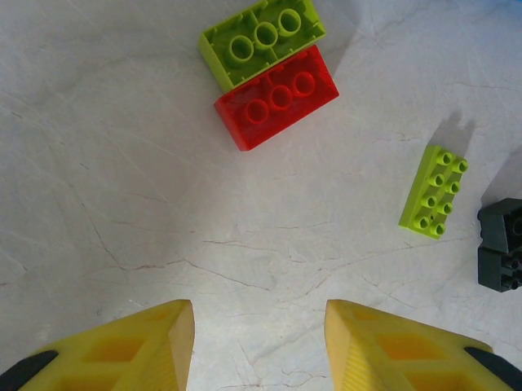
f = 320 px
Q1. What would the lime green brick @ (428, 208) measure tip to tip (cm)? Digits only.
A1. 6.2

